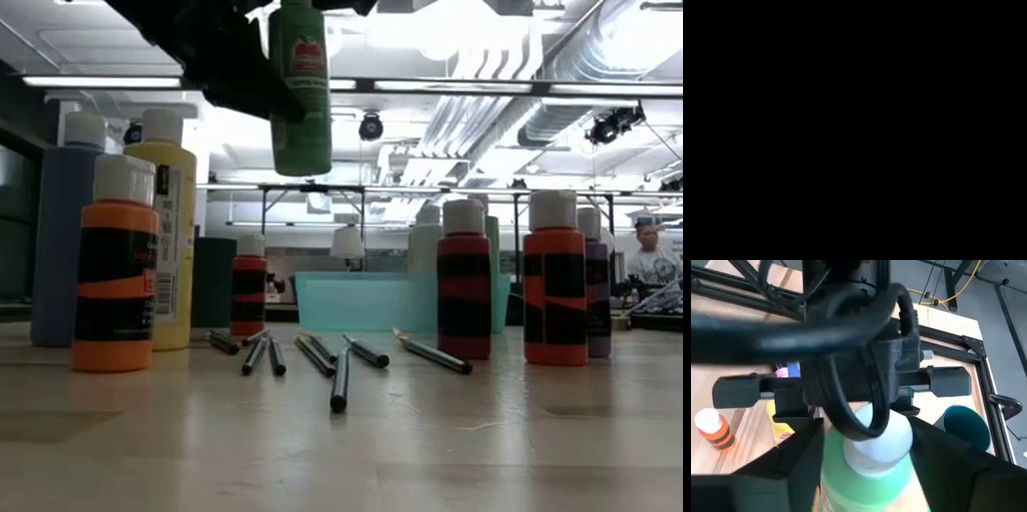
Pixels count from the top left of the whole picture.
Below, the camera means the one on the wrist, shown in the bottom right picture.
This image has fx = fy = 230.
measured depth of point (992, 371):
1947 millimeters
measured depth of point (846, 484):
104 millimeters
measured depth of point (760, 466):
60 millimeters
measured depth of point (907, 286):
2352 millimeters
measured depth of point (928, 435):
84 millimeters
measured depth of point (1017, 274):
2986 millimeters
